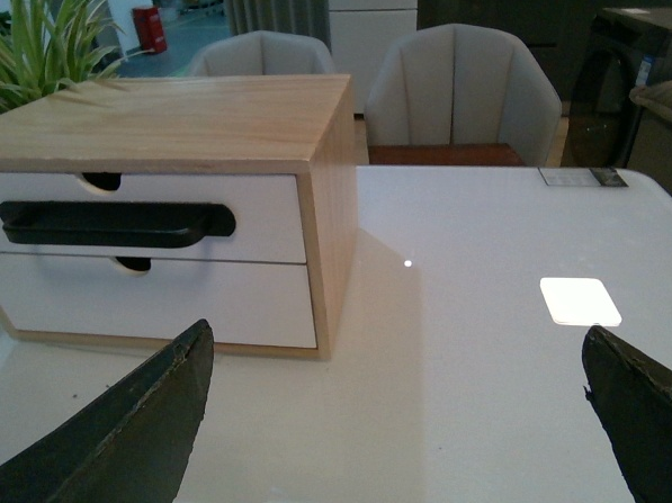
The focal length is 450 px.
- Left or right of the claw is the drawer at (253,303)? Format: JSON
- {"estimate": "left"}
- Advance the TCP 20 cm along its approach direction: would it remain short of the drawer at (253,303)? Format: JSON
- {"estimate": true}
